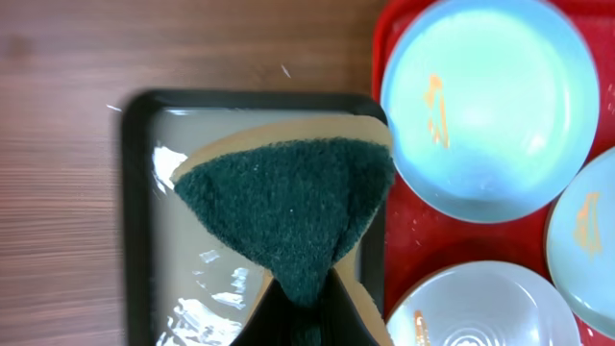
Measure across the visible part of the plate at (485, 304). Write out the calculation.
Actual size: about 14.5 cm
Edge pixels: (400, 303), (565, 303)
Apparent size = 565 - 400 = 165 px
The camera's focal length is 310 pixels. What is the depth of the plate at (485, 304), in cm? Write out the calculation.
Depth = focal length * actual size / apparent size = 310 * 14.5 / 165 = 27.2 cm
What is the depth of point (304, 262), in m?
0.076
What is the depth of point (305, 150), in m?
0.070
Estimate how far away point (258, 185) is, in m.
0.071
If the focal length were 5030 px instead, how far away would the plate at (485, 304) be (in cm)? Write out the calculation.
Depth = focal length * actual size / apparent size = 5030 * 14.5 / 165 = 442.0 cm
